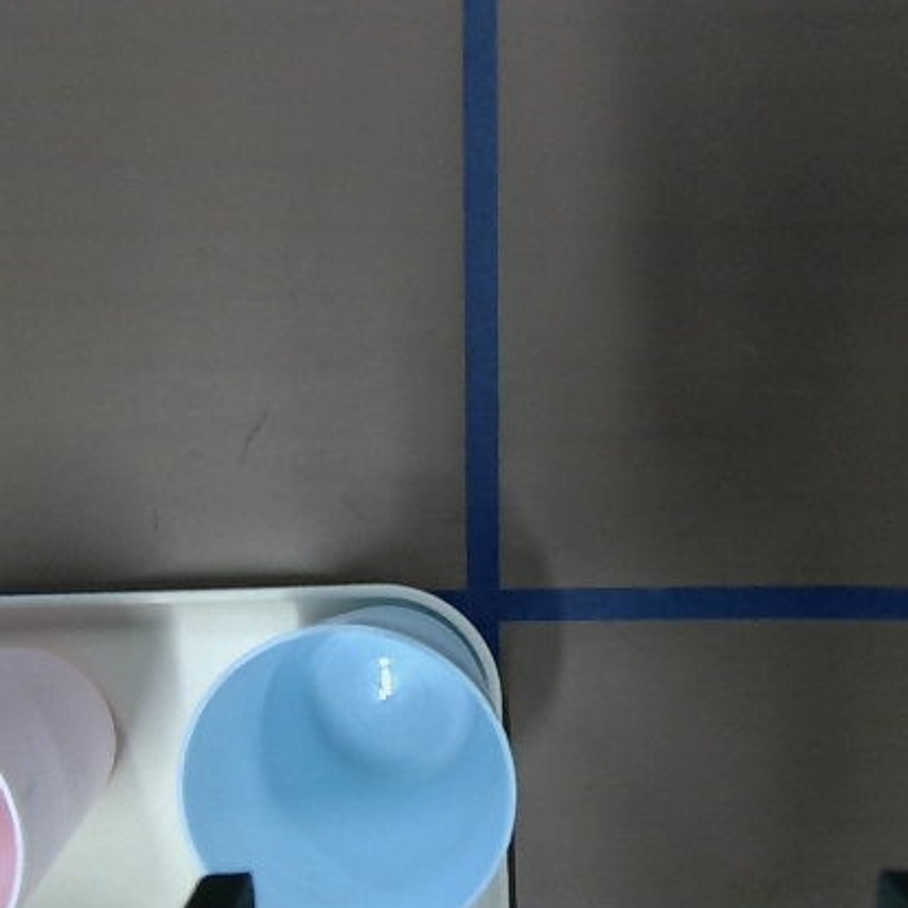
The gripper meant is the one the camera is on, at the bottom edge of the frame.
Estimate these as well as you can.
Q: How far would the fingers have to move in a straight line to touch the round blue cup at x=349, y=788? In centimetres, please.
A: The Euclidean distance from the gripper fingertips to the round blue cup at x=349, y=788 is 15.5 centimetres.
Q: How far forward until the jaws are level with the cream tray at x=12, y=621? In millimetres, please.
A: In the pointing direction, the distance still to close between the jaws and the cream tray at x=12, y=621 is 152 millimetres.
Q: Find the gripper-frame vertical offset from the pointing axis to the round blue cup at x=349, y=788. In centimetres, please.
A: For the arm to point straight at the round blue cup at x=349, y=788, its up/down shift in the gripper's own frame is 3.6 centimetres down.
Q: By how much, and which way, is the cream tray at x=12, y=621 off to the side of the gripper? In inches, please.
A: In the left-right direction, the cream tray at x=12, y=621 is displaced from the claw by 6.4 inches to the left.
